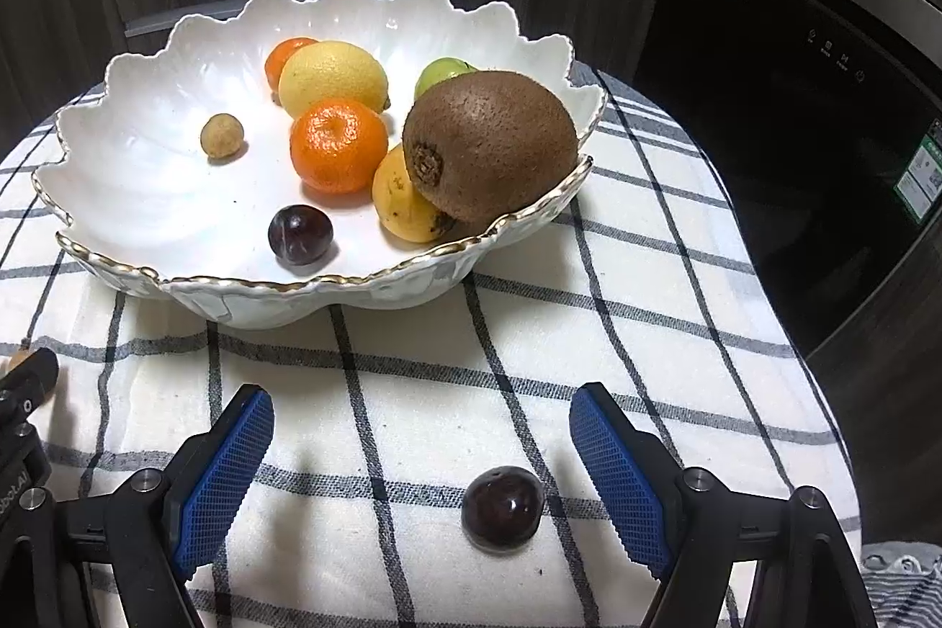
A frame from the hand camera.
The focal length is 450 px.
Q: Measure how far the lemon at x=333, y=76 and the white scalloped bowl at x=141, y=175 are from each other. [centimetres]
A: 12.4
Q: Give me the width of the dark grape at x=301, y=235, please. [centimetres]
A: 2.8
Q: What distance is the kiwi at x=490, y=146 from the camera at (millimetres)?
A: 134
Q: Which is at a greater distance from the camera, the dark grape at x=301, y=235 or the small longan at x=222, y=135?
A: small longan
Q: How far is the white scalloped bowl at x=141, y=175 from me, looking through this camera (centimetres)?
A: 21.6
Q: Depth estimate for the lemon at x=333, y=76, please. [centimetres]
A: 21.7
